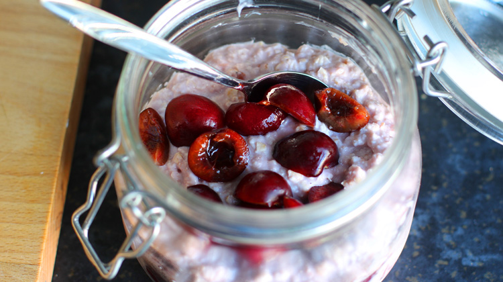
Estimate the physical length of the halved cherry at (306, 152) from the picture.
2.3 centimeters
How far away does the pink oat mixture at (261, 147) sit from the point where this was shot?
26.8 centimeters
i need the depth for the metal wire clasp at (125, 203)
23.5 centimeters
